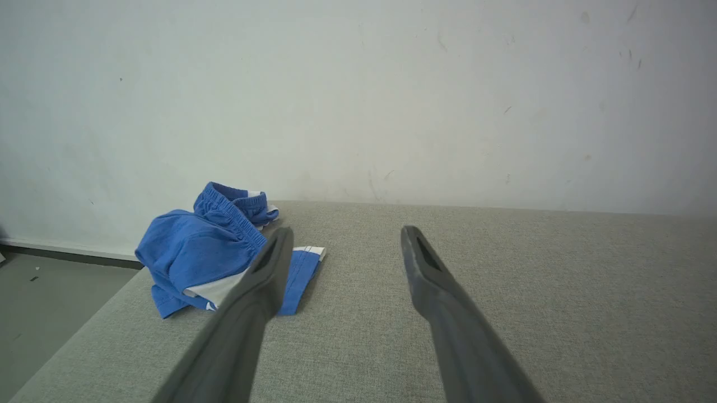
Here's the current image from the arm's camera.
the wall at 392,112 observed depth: 50.7cm.
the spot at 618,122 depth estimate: 44.2cm.
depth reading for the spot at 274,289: 8.0cm.
